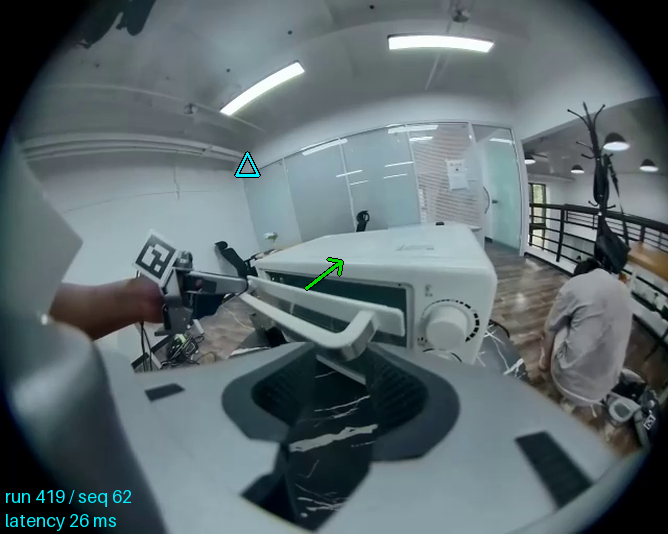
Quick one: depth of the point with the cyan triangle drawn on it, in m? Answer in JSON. {"value_m": 2.73}
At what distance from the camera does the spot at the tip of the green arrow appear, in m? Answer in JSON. {"value_m": 0.20}
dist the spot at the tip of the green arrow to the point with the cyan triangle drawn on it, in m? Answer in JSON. {"value_m": 3.86}
